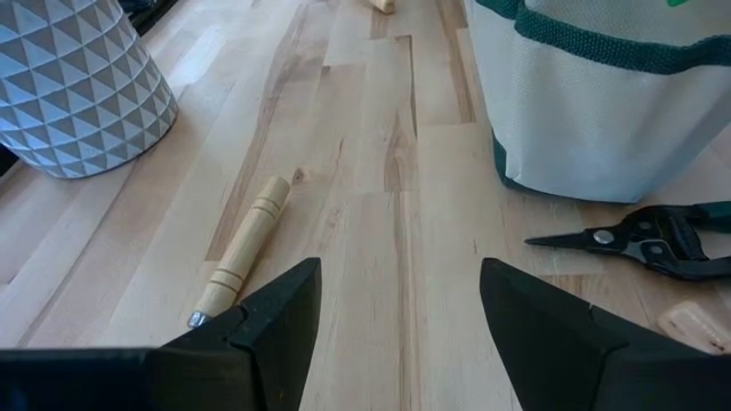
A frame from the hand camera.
Left or right of the claw is the white patterned plant pot located at (87, 101)?
A: right
B: left
Answer:
B
Left or right of the claw is the wooden handle located at (222, 290)?
A: right
B: left
Answer:
B
how far till the fingertips are even with the wooden handle located at (222, 290)
A: 6.9 centimetres
B: 4.1 centimetres
Answer:
A
Along the tool's pointing axis, how far past the tip is the white patterned plant pot located at (87, 101)?
A: 26.5 centimetres
B: 17.7 centimetres
Answer:
B
Where does the wooden handle located at (222, 290) lie vertically with respect to the gripper's line of approach, according to the wrist camera?
A: up by 5.0 centimetres
B: down by 5.0 centimetres
Answer:
B
